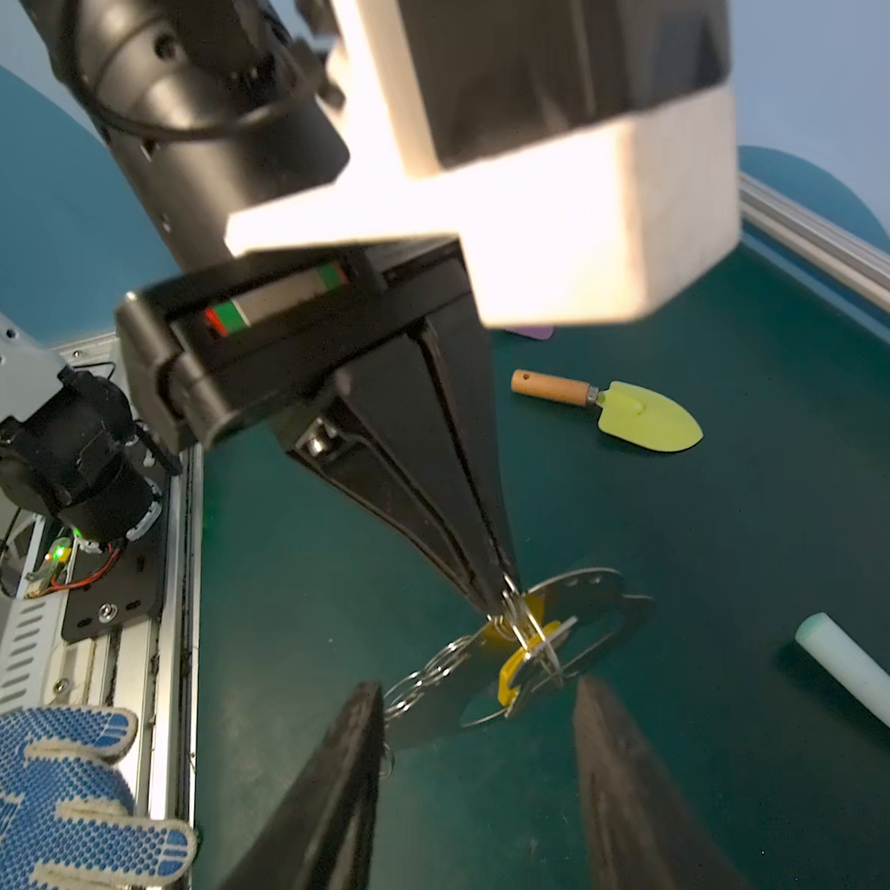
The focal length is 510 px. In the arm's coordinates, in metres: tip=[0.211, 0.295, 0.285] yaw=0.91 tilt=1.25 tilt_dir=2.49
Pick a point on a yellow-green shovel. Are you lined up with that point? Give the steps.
Yellow-green shovel: at (622, 411)
Where the gripper would land if lowered vertically: (487, 867)
Gap right in the picture ≈ 0.140 m
Gap up in the picture ≈ 0.314 m
Picture right, in the arm's axes = (cos(yaw), sin(yaw)) = (cos(0.91), sin(0.91)) = (0.614, 0.790)
Picture up, in the arm's axes = (-sin(yaw), cos(yaw)) = (-0.790, 0.614)
Move = gap right · picture right + gap up · picture up = 0.140 · (0.614, 0.790) + 0.314 · (-0.790, 0.614) = (-0.162, 0.303) m
Target = tip + move = (0.211, 0.295) + (-0.162, 0.303) = (0.049, 0.598) m
Distance to move = √((-0.162)² + 0.303²) = 0.344 m
Lined up (within 0.02 m)? 0.344 ≥ 0.02, so no
